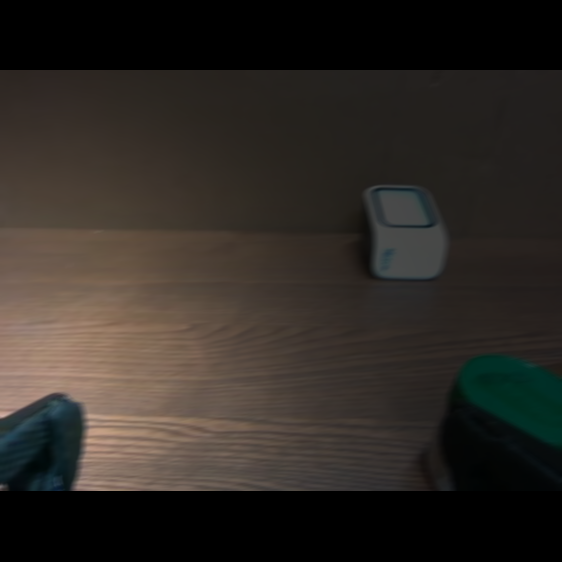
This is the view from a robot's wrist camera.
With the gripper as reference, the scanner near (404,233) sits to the right.
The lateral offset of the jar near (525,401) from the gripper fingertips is 6 in to the right.
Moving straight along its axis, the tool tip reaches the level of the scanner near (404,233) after 15 in.
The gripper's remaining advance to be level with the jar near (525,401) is 3 in.
